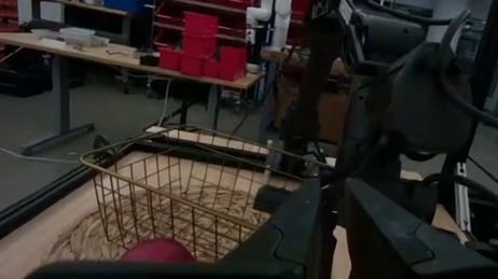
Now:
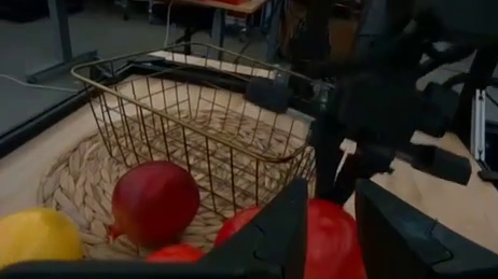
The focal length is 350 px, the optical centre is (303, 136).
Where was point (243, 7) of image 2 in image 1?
[238, 83]
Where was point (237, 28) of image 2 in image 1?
[232, 101]
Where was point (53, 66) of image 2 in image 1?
[49, 138]
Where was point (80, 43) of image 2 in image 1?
[78, 116]
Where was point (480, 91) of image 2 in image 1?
[460, 164]
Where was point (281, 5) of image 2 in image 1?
[274, 81]
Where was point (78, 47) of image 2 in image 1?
[76, 120]
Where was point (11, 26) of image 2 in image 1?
[13, 100]
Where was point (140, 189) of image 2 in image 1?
hidden
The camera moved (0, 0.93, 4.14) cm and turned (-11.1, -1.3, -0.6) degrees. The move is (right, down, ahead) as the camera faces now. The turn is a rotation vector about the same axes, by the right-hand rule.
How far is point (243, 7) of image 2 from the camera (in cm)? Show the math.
Match in image 1: (238, 83)
Lens distortion: small
Corrected for the turn = (238, 83) rotated by (11.1, 1.3, 0.6) degrees = (244, 10)
Shift in y = 10 - 7 = 3 px, too small to triangulate
Depth by eye ≈ 208.5 cm
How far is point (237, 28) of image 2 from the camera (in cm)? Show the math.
Match in image 1: (232, 101)
Lens distortion: small
Corrected for the turn = (232, 101) rotated by (11.1, 1.3, 0.6) degrees = (238, 30)
Shift in y = 30 - 28 = 2 px, too small to triangulate
Depth by eye ≈ 346.9 cm
